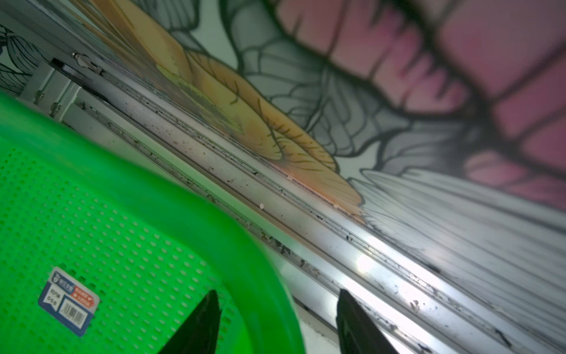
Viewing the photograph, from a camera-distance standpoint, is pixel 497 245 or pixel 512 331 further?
pixel 512 331

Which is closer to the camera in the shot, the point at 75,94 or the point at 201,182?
the point at 201,182

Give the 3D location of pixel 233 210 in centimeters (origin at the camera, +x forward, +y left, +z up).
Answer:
(18.7, 4.2, -2.1)

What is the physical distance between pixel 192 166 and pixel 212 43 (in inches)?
6.32

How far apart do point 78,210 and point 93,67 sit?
165 millimetres

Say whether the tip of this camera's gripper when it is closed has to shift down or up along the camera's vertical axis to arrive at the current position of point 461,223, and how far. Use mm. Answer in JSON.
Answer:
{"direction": "up", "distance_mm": 39}

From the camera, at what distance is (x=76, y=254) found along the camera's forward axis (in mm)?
179

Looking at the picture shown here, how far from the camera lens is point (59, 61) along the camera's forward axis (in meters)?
0.23

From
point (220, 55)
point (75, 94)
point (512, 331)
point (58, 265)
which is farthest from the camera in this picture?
point (75, 94)

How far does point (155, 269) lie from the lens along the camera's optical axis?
0.17 meters

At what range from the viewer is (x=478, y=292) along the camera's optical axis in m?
0.15

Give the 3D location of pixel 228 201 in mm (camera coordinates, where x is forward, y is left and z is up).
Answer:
(190, 47, -13)

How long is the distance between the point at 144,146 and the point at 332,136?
0.21 m

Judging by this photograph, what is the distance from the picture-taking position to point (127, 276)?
0.17m

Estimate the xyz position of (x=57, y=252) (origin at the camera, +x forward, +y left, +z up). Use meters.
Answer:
(0.181, 0.202, -0.055)

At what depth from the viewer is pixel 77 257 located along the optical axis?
17.8 centimetres

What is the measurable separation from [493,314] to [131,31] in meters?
0.28

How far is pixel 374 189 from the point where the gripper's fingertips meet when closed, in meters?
0.07

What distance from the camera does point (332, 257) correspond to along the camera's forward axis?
0.566 ft

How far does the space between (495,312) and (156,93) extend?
0.36m

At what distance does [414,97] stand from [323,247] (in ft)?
0.50

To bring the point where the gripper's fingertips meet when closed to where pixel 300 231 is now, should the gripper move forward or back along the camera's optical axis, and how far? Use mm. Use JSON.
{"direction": "forward", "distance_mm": 85}

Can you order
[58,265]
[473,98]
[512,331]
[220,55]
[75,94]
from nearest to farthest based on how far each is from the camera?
[473,98] < [220,55] < [512,331] < [58,265] < [75,94]

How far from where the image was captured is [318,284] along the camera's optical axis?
164 mm

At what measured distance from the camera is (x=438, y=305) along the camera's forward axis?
0.16 m

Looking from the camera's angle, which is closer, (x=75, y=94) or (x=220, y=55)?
(x=220, y=55)

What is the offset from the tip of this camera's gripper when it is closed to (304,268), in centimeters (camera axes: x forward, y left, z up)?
(7.6, -2.4, -1.5)
